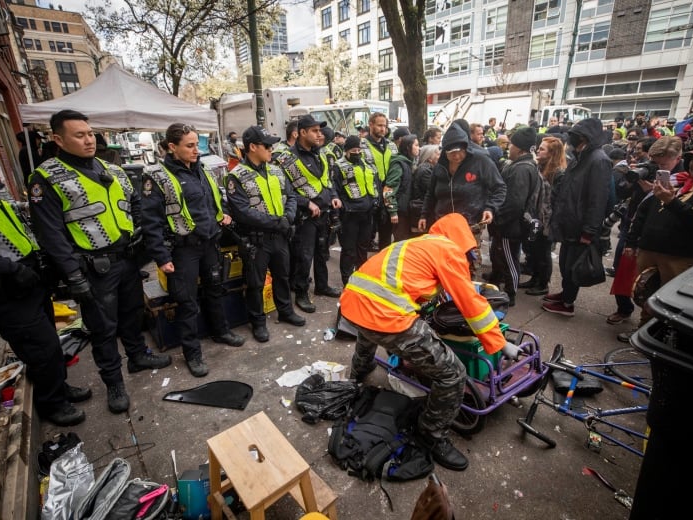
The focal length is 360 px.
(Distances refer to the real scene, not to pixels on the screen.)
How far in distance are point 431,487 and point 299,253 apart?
370 centimetres

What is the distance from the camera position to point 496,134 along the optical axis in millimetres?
15127

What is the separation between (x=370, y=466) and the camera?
94.4 inches

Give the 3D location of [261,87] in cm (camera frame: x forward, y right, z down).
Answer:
(953, -222, -451)

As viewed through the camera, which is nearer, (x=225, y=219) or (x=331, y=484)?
(x=331, y=484)

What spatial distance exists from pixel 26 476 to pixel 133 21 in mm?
18026

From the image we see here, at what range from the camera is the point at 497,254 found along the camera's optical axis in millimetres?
4908

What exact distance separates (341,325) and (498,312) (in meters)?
1.74

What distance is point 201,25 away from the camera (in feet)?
47.1

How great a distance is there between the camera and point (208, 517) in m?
2.21

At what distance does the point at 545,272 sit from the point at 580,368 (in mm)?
2518

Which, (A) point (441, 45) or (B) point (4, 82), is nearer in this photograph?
(B) point (4, 82)

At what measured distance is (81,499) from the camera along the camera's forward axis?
2189 mm

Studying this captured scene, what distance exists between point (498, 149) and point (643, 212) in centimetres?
343

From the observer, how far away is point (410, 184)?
5.73m

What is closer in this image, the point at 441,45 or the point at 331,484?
the point at 331,484

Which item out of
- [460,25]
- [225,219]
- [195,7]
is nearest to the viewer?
[225,219]

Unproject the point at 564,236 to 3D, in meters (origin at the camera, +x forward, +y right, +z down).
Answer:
(4.33, 2.61, -0.28)

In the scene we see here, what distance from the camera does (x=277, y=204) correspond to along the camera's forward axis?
13.4 feet

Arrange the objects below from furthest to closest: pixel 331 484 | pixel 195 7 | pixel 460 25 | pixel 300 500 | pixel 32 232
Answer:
1. pixel 460 25
2. pixel 195 7
3. pixel 32 232
4. pixel 331 484
5. pixel 300 500

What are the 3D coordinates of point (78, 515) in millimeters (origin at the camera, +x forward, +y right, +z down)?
(1967, -1440, 1372)

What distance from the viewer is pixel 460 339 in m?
2.82

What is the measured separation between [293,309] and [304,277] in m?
0.48
